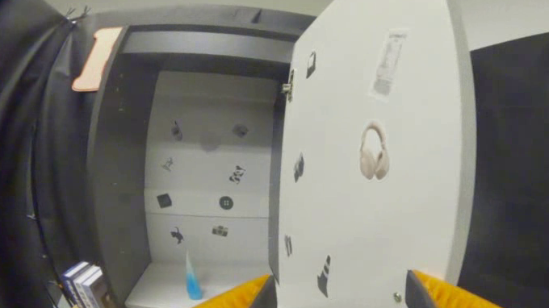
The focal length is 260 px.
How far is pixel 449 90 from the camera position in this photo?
0.125 meters

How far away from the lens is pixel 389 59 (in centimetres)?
18.7

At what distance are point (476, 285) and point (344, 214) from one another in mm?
958

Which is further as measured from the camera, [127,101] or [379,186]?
[127,101]

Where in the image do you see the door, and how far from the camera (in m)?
(378,196), 0.186 m

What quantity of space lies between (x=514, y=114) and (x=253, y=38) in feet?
2.966

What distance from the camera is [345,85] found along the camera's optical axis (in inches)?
10.27

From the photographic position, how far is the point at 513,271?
533mm

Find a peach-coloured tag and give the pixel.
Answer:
[97,59]

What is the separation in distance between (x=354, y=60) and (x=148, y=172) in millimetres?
650

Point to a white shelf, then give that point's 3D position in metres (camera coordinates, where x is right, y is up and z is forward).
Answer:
[160, 289], at (-0.295, -0.343, 0.506)

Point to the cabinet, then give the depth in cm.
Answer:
(123,164), 54.6 cm

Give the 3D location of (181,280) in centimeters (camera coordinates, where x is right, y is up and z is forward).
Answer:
(-25.9, -34.9, 57.2)

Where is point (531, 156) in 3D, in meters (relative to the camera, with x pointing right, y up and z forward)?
(0.829, 0.012, 0.564)

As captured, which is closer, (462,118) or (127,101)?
(462,118)

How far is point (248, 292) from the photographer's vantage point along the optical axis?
0.401ft

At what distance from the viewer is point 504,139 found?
2.252 feet

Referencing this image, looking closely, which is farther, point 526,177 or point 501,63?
point 501,63

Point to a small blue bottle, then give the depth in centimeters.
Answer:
(193, 278), 49.8 centimeters

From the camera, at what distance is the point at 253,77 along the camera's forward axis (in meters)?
0.762

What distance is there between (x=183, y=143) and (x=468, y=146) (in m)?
0.707

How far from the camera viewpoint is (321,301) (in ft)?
0.863
